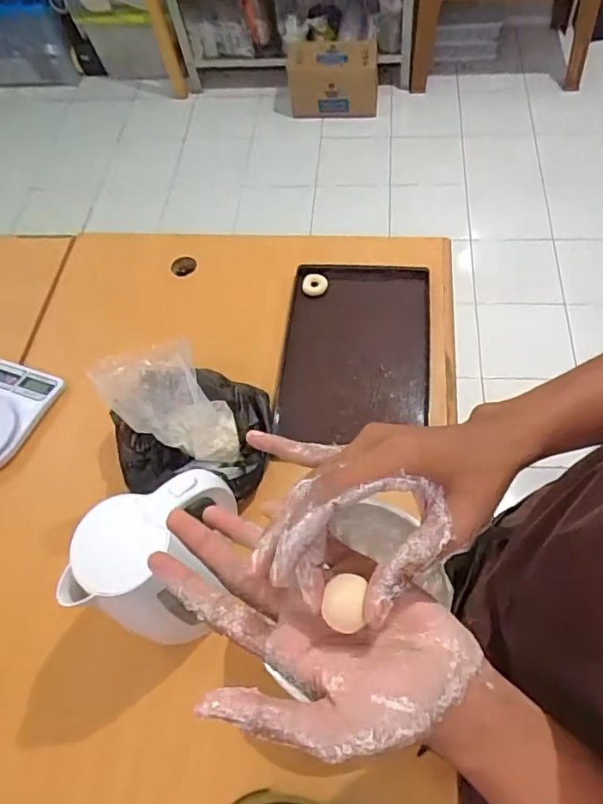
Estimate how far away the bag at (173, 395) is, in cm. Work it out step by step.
Opposite edges: (152, 346), (231, 465)
Physical size ≈ 19.2 cm
Apparent size = sqrt((231 - 152)^2 + (465 - 346)^2) = 143 px
Focal length ≈ 550 px
Depth = focal length * physical size / apparent size = 550 * 19.2 / 143 = 73.8 cm
